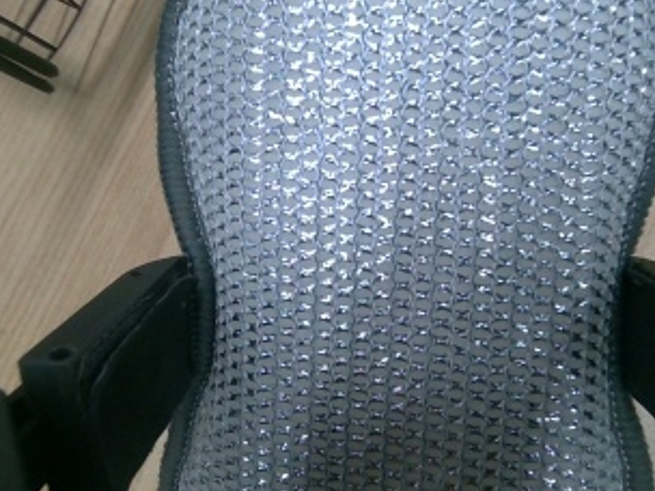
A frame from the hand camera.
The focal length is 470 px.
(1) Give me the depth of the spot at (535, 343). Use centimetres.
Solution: The spot at (535, 343) sits about 8 cm away.
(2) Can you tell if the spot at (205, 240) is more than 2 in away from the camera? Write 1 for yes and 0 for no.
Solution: 1
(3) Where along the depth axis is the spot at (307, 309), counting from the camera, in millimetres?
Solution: About 79 mm.
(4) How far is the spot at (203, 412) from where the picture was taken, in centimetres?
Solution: About 8 cm from the camera.
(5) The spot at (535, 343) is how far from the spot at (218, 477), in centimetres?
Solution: approx 6 cm
